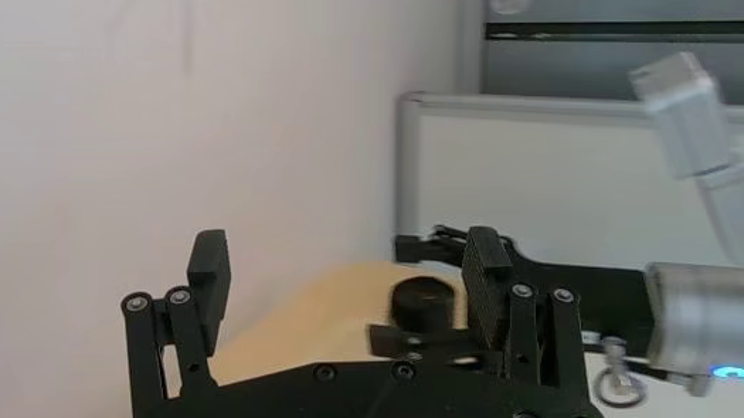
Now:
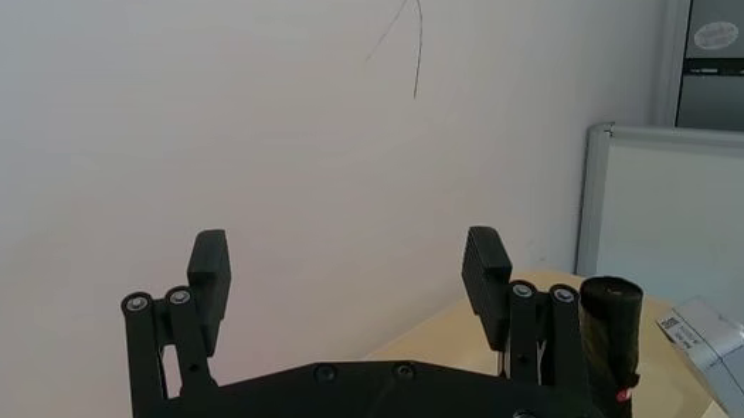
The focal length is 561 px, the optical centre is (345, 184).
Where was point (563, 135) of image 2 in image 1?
[372, 108]
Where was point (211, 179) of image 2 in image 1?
out of view
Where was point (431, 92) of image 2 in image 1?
[205, 70]
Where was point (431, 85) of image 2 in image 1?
[204, 61]
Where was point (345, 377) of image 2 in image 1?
on the gripper
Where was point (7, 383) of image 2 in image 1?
out of view
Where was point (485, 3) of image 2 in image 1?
out of view
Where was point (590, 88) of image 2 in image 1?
[397, 56]
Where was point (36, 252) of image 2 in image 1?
out of view
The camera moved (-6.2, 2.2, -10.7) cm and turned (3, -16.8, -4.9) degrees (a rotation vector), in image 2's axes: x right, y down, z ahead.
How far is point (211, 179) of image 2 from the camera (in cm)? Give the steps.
Match in image 1: out of view, so can't triangulate
Depth ≈ 43.5 cm
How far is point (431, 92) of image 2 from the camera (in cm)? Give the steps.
Match in image 1: (205, 70)
Lens distortion: small
Corrected for the turn = (205, 70) rotated by (-3, 16.8, 4.9) degrees = (381, 99)
Parallax in x = 381 - 431 = -50 px
Pixels from centre = 381 - 345 = 36 px
Depth = (focal length * move right - pixels from centre * move ahead) / parallax = (561 * (-6.2) - 36 * (-10.7)) / (-50) = (-3478.2 - (-385.2)) / (-50) = -3093 / (-50) = 61.9 cm
